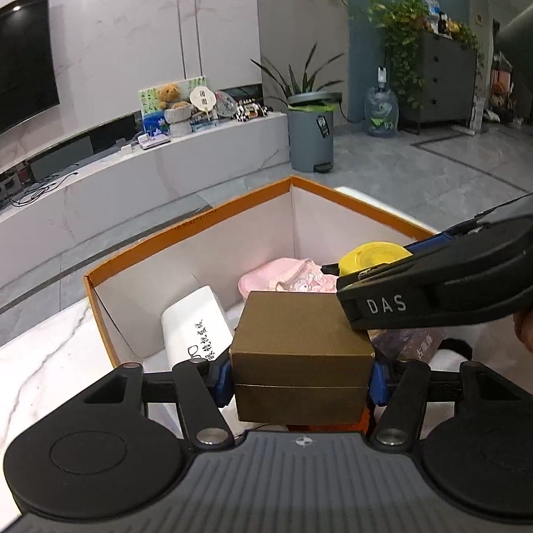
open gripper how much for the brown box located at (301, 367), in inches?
2.1 inches
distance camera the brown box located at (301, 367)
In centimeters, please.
11.1 centimeters
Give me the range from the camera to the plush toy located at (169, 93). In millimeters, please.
1246 millimeters
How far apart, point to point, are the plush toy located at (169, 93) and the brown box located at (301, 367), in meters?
1.631 meters
